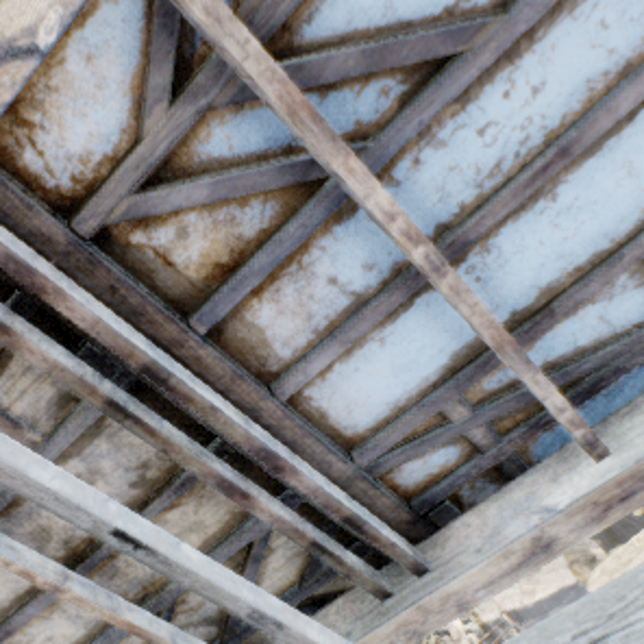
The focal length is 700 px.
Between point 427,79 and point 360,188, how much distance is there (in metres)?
0.44

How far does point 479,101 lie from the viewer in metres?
2.40

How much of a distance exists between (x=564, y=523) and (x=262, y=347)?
1.44 m

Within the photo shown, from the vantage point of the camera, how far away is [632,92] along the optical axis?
249 centimetres

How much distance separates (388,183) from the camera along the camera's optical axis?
244cm

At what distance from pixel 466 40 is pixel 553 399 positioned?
49.2 inches

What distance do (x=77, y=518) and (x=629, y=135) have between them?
2127 mm

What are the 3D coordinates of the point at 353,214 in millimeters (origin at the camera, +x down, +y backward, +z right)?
(-333, -2457, 79)

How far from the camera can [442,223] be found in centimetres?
257

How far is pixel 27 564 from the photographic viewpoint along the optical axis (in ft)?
8.09

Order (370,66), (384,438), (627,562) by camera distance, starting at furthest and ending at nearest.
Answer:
(627,562) → (384,438) → (370,66)

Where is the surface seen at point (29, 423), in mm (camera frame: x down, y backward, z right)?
(381, -2474, -1114)

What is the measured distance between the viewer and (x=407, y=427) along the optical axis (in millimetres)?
2935

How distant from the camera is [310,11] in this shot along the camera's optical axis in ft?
6.98

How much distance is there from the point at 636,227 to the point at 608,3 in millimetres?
772

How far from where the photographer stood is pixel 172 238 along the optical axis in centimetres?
231

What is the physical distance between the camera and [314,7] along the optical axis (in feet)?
6.98

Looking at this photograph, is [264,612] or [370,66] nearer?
[264,612]

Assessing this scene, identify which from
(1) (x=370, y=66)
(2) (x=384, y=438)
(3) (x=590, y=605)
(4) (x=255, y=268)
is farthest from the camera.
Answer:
(2) (x=384, y=438)

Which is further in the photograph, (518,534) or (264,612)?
(518,534)

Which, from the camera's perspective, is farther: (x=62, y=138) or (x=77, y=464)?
(x=77, y=464)

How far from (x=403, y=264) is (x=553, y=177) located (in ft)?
1.76

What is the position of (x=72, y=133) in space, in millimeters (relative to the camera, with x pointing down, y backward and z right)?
(-544, -2070, -744)
